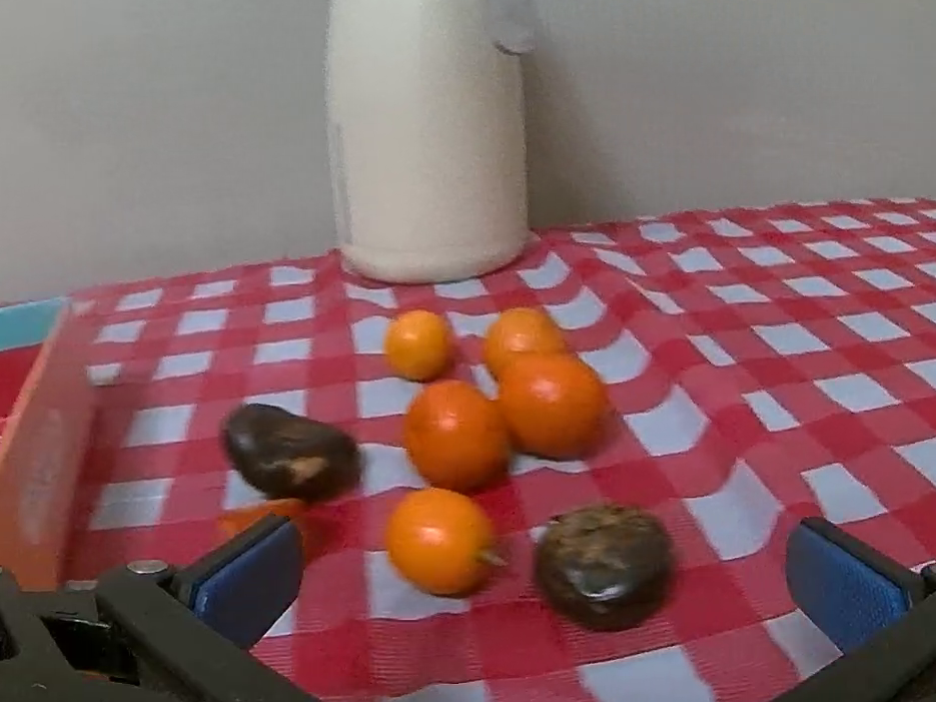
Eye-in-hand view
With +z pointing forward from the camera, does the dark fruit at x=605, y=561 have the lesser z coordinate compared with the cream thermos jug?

Yes

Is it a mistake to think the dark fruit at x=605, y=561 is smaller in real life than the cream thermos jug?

No

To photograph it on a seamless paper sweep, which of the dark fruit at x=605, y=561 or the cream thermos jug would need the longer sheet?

The cream thermos jug

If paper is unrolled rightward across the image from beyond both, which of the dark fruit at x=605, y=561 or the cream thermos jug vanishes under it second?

The dark fruit

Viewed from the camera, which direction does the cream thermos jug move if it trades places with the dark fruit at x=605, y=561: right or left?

Right

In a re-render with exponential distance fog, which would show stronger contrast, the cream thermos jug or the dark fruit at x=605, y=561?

The dark fruit

